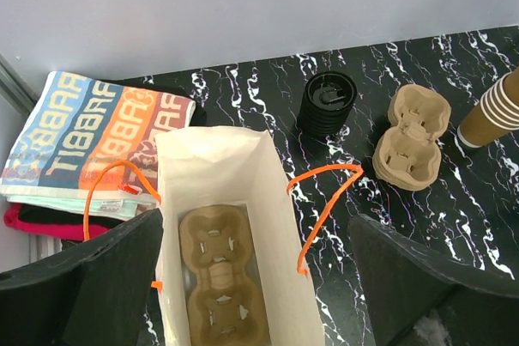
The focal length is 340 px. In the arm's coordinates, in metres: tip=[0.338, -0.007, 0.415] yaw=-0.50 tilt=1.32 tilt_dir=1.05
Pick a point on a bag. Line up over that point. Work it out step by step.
Bag: pixel (210, 166)
Spot straight below the gripper: (234, 304)
Offset right in the picture ≈ -0.038 m
Offset up in the picture ≈ 0.131 m
Picture right, in the arm's axes = (cos(yaw), sin(yaw)) = (cos(-0.50), sin(-0.50)) = (0.878, -0.479)
Picture up, in the arm's axes = (-sin(yaw), cos(yaw)) = (0.479, 0.878)
Move = offset right · picture right + offset up · picture up = -0.038 · (0.878, -0.479) + 0.131 · (0.479, 0.878) = (0.029, 0.133) m
Goal = tip + move = (0.338, -0.007) + (0.029, 0.133) = (0.367, 0.126) m
Distance to move = √(0.029² + 0.133²) = 0.136 m
Already lined up (within 0.02 m)? 0.136 ≥ 0.02, so no
